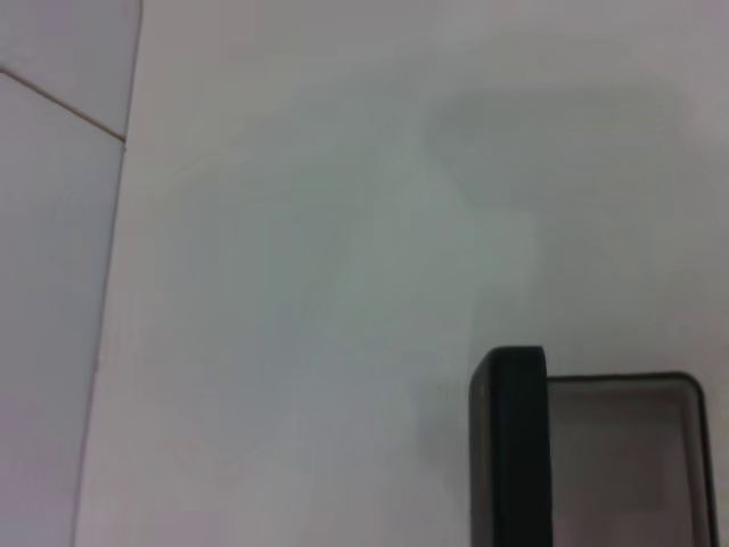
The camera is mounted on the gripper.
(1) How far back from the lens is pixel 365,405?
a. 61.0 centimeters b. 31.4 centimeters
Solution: b. 31.4 centimeters
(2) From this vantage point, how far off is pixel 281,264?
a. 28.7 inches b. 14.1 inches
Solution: b. 14.1 inches
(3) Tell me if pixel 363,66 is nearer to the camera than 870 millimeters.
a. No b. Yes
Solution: b. Yes
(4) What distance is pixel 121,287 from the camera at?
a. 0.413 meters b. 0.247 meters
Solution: a. 0.413 meters
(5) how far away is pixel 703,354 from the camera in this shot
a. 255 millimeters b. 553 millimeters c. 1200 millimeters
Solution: a. 255 millimeters
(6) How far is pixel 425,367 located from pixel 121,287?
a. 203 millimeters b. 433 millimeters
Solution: a. 203 millimeters
